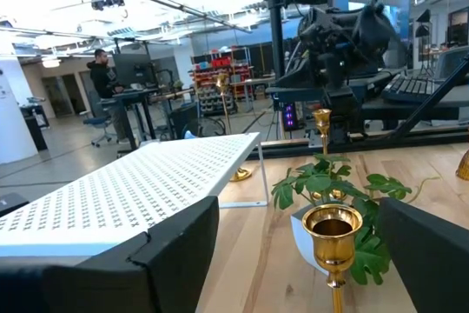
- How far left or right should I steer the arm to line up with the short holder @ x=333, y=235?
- That's 0.023 meters to the right.
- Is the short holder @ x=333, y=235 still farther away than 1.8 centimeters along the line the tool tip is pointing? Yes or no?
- Yes
